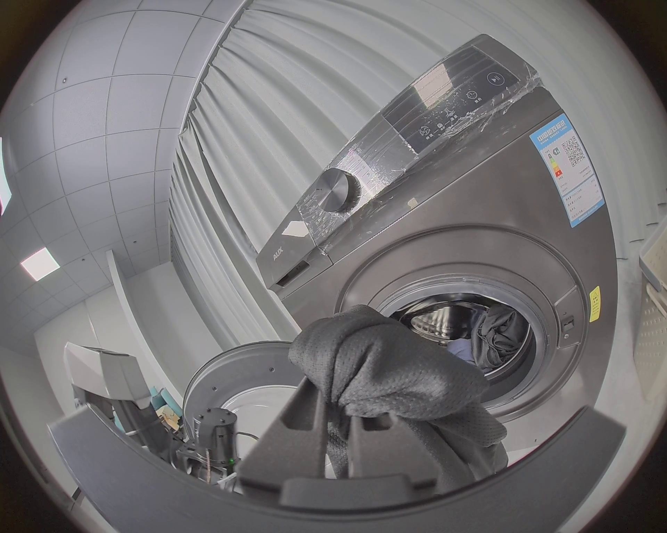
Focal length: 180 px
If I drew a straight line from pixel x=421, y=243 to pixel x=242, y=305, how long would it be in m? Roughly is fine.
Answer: About 1.6 m.
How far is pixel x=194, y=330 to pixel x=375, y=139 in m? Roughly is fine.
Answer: About 4.4 m.
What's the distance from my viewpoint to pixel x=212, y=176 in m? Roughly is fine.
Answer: About 1.3 m.
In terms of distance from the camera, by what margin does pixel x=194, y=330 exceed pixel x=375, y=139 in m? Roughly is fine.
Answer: About 2.9 m.
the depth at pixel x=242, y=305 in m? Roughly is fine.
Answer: About 1.4 m.
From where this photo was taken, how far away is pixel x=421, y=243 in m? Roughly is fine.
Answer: About 0.2 m.
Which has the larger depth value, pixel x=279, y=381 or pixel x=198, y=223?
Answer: Pixel x=198, y=223.
